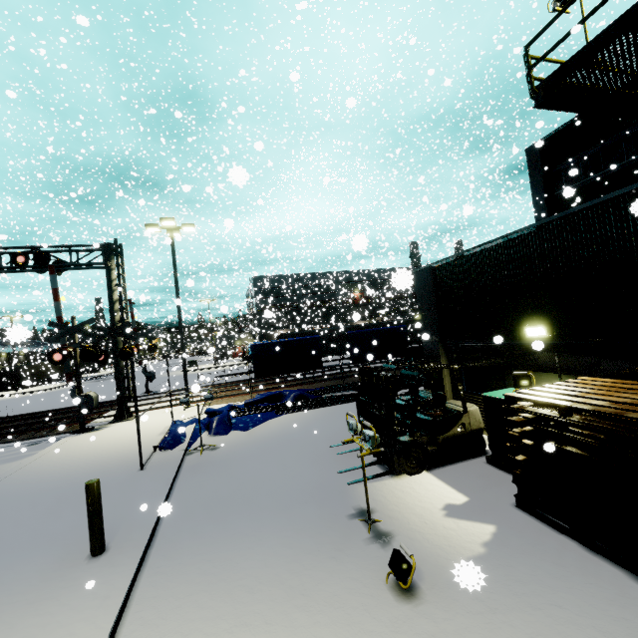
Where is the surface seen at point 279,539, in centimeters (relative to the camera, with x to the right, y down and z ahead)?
(-65, 366, 529)

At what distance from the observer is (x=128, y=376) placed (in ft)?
51.4

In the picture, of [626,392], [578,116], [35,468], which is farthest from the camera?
[578,116]

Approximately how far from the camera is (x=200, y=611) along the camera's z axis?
4039mm

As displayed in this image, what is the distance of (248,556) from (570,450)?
4997 mm

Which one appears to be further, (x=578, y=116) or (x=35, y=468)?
(x=578, y=116)

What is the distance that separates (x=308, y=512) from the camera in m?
5.99

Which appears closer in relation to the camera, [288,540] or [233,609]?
[233,609]

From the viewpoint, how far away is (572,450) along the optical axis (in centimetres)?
445

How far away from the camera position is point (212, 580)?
15.0ft

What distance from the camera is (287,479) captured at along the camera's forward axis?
7.48 m

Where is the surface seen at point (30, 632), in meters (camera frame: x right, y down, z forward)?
(-3.48, 3.78, 3.84)

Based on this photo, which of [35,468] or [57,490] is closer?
[57,490]

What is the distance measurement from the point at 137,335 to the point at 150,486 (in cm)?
2034

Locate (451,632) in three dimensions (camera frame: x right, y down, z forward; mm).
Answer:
(1410, 3348, 3406)

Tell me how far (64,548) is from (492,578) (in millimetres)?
6763

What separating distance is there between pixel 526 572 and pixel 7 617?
6692mm

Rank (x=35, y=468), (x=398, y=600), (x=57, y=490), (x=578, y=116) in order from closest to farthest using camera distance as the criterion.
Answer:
(x=398, y=600), (x=57, y=490), (x=35, y=468), (x=578, y=116)

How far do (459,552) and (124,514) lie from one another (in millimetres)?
6232

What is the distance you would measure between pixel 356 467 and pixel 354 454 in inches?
38.7

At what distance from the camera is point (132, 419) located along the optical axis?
15492 mm

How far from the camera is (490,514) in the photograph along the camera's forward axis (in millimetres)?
5309

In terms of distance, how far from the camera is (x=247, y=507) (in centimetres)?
644
